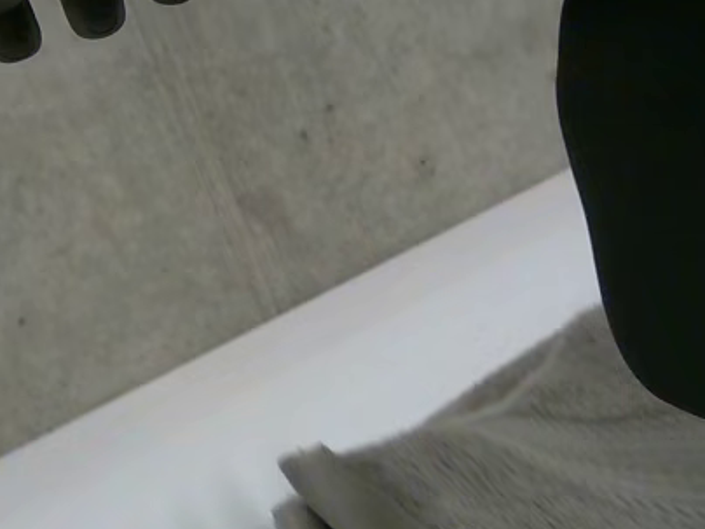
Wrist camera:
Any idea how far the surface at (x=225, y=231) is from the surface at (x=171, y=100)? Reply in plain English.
In the real scene, the surface at (x=225, y=231) and the surface at (x=171, y=100) are separated by 13.0 centimeters, point to point.

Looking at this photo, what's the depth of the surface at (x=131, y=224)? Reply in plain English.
The surface at (x=131, y=224) lies at roughly 60.6 centimeters from the camera.

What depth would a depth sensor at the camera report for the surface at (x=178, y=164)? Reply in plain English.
The depth of the surface at (x=178, y=164) is 62.0 centimeters.

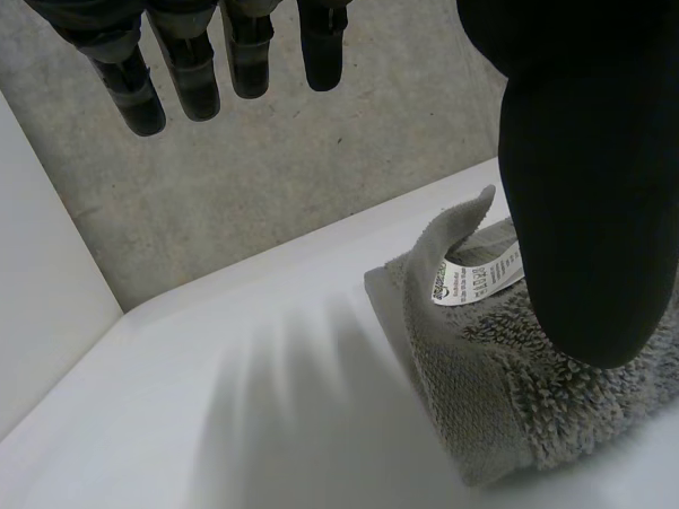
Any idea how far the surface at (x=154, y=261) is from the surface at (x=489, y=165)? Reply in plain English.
In the real scene, the surface at (x=154, y=261) and the surface at (x=489, y=165) are separated by 46.5 centimeters, point to point.

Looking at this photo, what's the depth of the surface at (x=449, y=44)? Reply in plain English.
The surface at (x=449, y=44) lies at roughly 58.0 centimeters from the camera.

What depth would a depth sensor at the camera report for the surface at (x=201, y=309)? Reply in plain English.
The depth of the surface at (x=201, y=309) is 46.1 centimeters.

